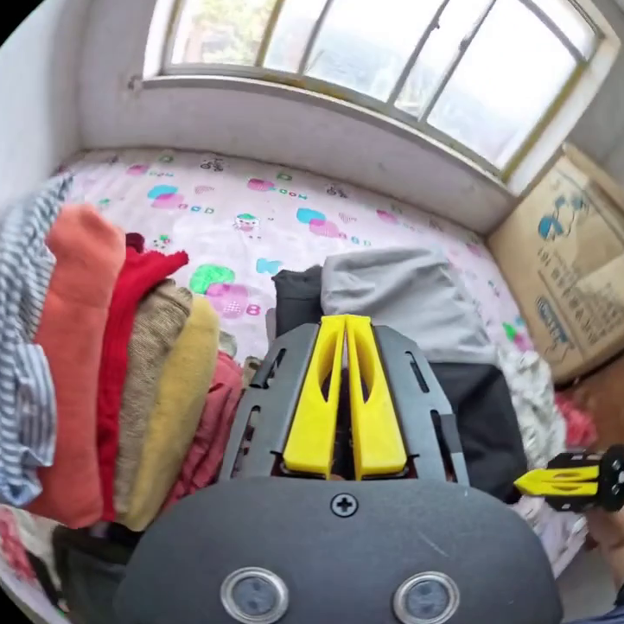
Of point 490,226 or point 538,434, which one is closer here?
point 538,434

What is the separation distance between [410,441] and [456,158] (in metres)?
1.566

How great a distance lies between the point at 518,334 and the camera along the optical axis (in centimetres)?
92.5

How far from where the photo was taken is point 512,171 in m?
1.223

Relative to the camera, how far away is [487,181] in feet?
3.766

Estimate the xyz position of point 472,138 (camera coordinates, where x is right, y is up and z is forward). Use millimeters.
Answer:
(1065, 1221, 1187)

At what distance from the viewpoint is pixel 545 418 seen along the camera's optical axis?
0.600 m

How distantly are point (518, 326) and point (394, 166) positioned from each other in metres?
1.093

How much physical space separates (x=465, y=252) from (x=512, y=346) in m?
0.648

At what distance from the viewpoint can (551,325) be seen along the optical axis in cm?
83.4

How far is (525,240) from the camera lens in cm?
108.0

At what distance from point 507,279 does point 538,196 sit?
1.973ft

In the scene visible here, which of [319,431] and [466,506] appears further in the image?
[319,431]

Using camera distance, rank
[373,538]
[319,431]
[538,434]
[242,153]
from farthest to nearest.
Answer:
[242,153] → [538,434] → [319,431] → [373,538]

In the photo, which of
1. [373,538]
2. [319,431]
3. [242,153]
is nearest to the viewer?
[373,538]

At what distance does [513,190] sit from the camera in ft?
4.016

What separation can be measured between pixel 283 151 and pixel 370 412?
1.341 meters

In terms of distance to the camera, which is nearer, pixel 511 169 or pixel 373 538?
pixel 373 538

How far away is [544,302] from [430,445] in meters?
1.445

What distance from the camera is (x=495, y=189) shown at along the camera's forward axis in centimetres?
118.2

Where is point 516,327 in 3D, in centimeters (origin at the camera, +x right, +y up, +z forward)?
(103.1, -7.3, 95.1)

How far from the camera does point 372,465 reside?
5.8cm

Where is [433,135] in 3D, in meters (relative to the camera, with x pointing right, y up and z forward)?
(0.699, 1.080, 1.120)
